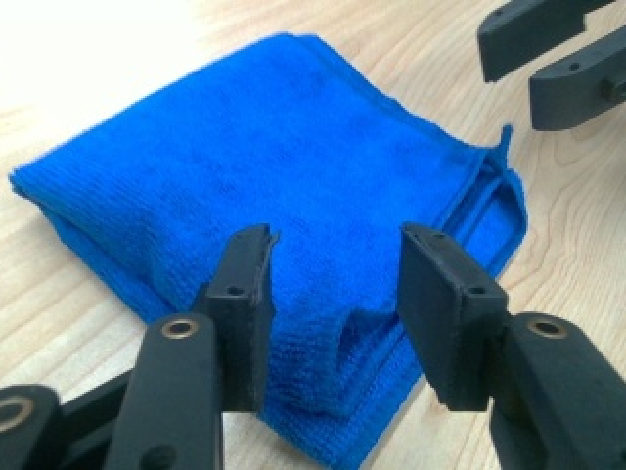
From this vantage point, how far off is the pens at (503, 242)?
Not in this picture
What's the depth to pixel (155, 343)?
6.5 centimetres
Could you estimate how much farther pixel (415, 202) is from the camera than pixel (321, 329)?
6.9 centimetres
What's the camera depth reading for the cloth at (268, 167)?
17.3 centimetres
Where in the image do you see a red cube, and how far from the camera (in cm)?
Not in this picture
